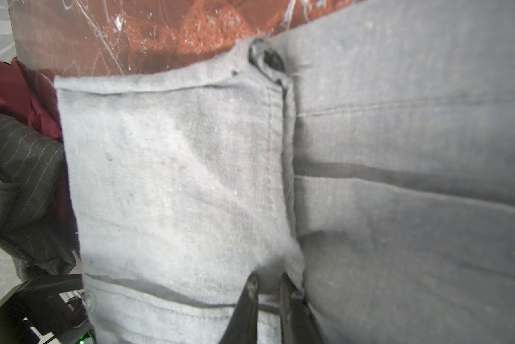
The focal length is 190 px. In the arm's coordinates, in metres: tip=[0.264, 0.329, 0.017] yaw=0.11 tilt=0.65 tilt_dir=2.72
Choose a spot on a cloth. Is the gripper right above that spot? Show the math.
Cloth: at (414, 91)
Going straight down, the gripper lands at: (264, 284)
Error right in the image ~ 0.052 m
Error up in the image ~ 0.079 m
Image right, in the arm's axes = (cos(yaw), sin(yaw)) = (cos(0.11), sin(0.11)) = (0.994, 0.110)
Image up, in the arm's axes = (-sin(yaw), cos(yaw)) = (-0.110, 0.994)
Move = error right * image right + error up * image up = 0.052 * (0.994, 0.110) + 0.079 * (-0.110, 0.994) = (0.043, 0.084) m
Target = tip + move = (0.264, 0.329) + (0.043, 0.084) = (0.307, 0.413) m
Distance to move = sqrt(0.043**2 + 0.084**2) = 0.094 m
Lined up (within 0.02 m)? 0.094 >= 0.02, so no
